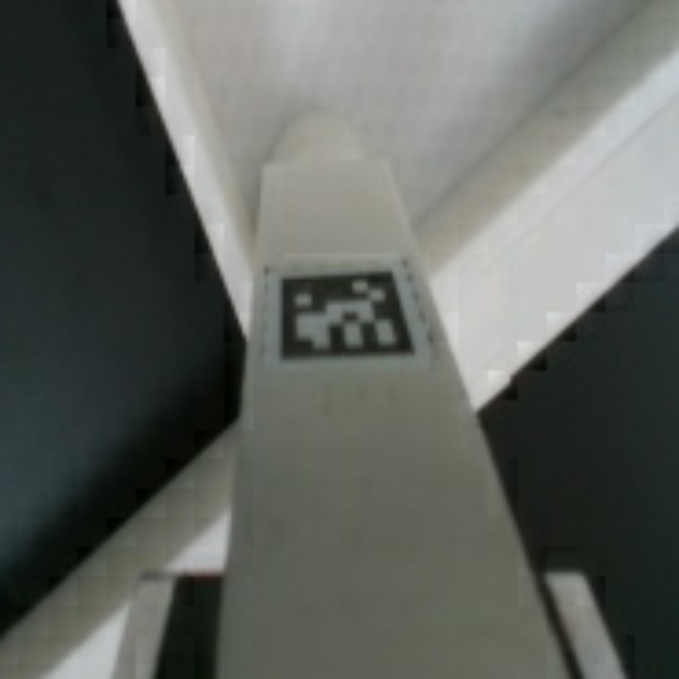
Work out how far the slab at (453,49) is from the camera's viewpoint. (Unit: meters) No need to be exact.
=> roughly 0.17 m
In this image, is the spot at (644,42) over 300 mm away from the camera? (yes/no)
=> no
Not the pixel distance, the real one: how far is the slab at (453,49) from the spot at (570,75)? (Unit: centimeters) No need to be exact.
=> roughly 4 cm
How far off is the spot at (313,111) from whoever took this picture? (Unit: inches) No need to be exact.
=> roughly 7 in
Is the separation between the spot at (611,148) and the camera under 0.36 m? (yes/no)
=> yes
